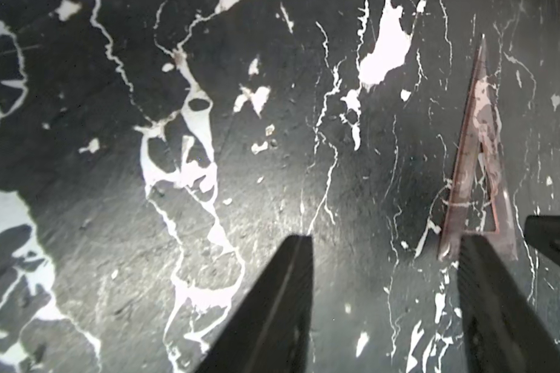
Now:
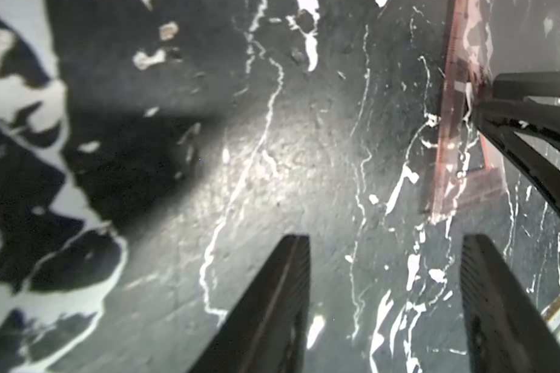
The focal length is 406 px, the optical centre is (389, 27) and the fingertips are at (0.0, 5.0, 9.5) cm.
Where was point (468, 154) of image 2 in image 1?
[484, 212]
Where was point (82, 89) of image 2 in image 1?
[224, 167]
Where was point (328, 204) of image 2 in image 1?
[370, 247]
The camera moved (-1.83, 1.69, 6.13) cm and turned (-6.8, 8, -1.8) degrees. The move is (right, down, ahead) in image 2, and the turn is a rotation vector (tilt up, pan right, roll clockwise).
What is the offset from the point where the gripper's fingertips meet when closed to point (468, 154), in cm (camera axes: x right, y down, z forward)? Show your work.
In image 1: (484, 212)
Lens distortion: small
Corrected for the turn = (484, 212) rotated by (6.8, -8, 1.8) degrees = (418, 155)
Shift in x = 418 - 468 = -50 px
Pixels from centre = 418 - 389 = 29 px
Depth = (focal length * move right - pixels from centre * move ahead) / shift = (406 * (-1.83) - 29 * 6.13) / (-50) = (-742.98 - 177.77) / (-50) = -920.75 / (-50) = 18.4 cm
Right of the camera ≈ 3.6 cm
Down from the camera ≈ 5.4 cm
Offset = (right, down, depth) - fingertips = (3.6, 5.4, 18.4) - (0.0, 5.0, 9.5) = (3.6, 0.4, 8.9) cm
Would the fingertips close on that exact spot? no
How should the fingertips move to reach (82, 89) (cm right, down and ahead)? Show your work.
In image 1: (224, 167)
Lens distortion: small
Corrected for the turn = (224, 167) rotated by (6.8, -8, 1.8) degrees = (157, 116)
Shift in x = 157 - 82 = 75 px
Pixels from centre = 157 - 389 = -232 px
Depth = (focal length * move right - pixels from centre * move ahead) / shift = (406 * (-1.83) - (-232) * 6.13) / 75 = (-742.98 - (-1422.16)) / 75 = 679.18 / 75 = 9.1 cm
Right of the camera = (x - centre x) * depth / focal length = (82 - 389) * 9.1 / 406 = -6.9 cm
Down from the camera = (y - centre y) * depth / focal length = (89 - 27) * 9.1 / 406 = 1.4 cm
Offset = (right, down, depth) - fingertips = (-6.9, 1.4, 9.1) - (0.0, 5.0, 9.5) = (-6.9, -3.6, -0.4) cm
Would the fingertips close on that exact spot? no
